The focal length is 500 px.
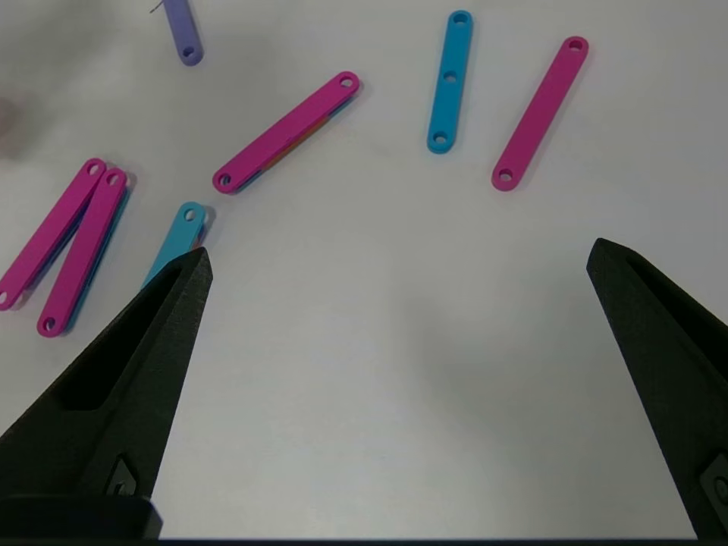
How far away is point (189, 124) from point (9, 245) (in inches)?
6.46

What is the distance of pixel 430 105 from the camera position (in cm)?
35.3

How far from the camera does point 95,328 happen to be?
1.108 feet

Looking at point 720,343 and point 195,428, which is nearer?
point 720,343

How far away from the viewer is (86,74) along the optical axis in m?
0.415

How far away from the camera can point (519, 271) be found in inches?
12.03

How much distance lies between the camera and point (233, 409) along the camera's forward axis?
0.305 meters

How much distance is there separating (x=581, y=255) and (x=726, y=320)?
8.5cm

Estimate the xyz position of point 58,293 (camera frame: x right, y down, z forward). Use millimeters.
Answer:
(-211, 14, 338)

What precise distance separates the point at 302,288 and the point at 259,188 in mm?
84

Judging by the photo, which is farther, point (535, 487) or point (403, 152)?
point (403, 152)

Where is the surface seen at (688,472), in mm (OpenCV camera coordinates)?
(57, 35, 86)

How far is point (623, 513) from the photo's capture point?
255mm

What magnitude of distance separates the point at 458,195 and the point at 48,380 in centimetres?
30.3

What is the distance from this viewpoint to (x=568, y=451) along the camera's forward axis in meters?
0.269

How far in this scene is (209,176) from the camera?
363mm

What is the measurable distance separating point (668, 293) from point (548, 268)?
21.1 cm

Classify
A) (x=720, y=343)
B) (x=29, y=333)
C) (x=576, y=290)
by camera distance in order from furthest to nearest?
1. (x=29, y=333)
2. (x=576, y=290)
3. (x=720, y=343)

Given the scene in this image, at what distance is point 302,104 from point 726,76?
285mm

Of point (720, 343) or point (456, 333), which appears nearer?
point (720, 343)

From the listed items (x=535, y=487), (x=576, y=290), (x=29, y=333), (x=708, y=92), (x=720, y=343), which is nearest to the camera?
(x=720, y=343)

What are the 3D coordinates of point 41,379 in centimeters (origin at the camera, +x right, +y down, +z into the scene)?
(-22.0, 7.3, 33.2)

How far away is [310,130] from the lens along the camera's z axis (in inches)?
14.01
